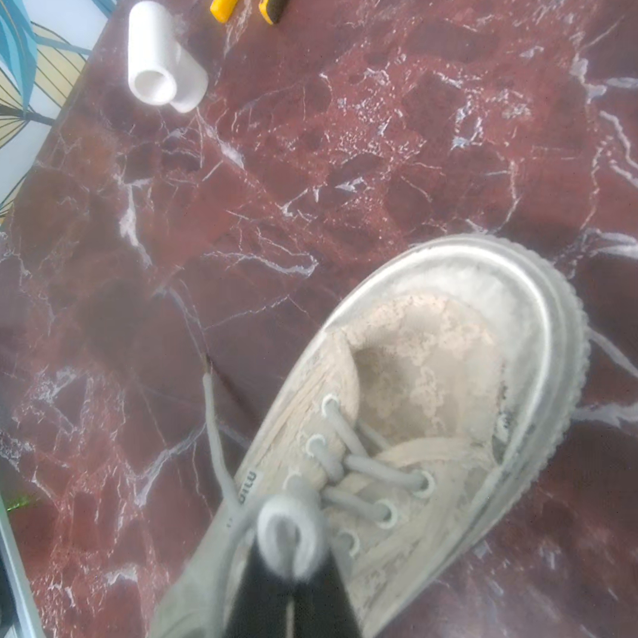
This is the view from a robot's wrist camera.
- Is the pixel column number of the marble higher than that of the image's centre column?
= yes
- If the photo were flipped upside down, which of the marble or the shoe would end up nearer the top edge?
= the shoe
- Reading across the image the way English is read, which one comes later, the marble or the shoe?
= the marble
